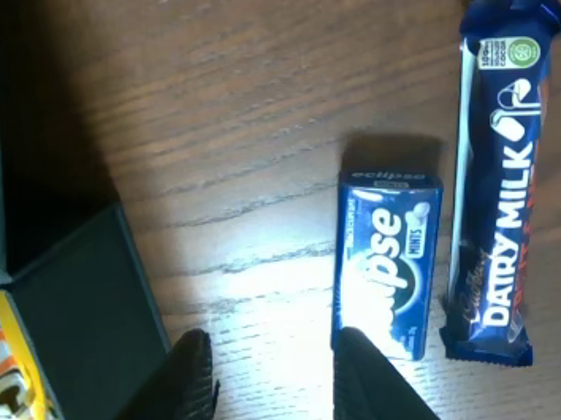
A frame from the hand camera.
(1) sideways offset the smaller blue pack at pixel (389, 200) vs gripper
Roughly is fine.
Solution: It comes to 45 mm to the right.
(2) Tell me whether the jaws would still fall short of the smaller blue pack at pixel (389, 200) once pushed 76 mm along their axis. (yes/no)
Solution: yes
